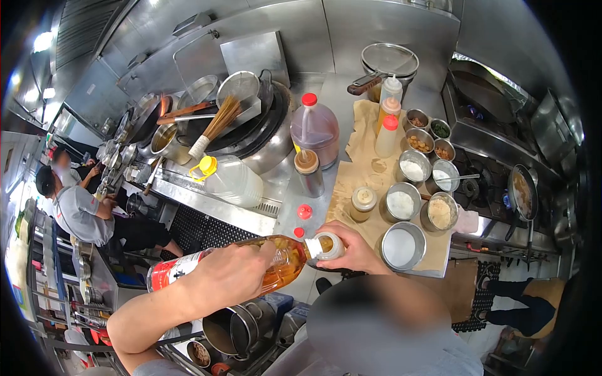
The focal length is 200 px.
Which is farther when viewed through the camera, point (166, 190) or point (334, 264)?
point (166, 190)

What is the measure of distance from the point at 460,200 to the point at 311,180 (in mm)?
628

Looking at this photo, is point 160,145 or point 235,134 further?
point 160,145

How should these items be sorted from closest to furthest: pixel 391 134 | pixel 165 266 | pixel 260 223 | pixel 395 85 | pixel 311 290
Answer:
pixel 165 266, pixel 395 85, pixel 391 134, pixel 260 223, pixel 311 290

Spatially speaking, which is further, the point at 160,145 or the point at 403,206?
the point at 160,145

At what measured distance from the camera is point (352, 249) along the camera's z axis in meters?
0.350

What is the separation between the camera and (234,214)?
746 millimetres

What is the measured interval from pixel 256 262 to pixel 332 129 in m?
0.448

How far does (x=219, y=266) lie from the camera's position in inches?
7.56

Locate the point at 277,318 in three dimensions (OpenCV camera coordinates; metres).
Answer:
(-0.096, 0.768, 0.969)

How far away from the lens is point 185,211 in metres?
1.837

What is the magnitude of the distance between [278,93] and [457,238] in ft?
3.458

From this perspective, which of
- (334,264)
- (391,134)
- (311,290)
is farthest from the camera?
(311,290)

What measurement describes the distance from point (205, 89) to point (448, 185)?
1454mm

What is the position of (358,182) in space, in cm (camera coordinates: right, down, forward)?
(22.8, -2.4, 65.9)

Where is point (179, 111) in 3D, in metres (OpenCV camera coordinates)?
(-0.571, -0.394, 0.795)

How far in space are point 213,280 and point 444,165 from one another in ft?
2.436

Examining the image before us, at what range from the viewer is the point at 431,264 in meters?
0.488

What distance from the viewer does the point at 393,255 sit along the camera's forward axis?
51.5cm

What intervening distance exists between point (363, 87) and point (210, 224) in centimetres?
171.7

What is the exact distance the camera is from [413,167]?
0.604 meters

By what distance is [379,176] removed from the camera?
2.137 feet

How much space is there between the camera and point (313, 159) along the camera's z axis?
1.622ft
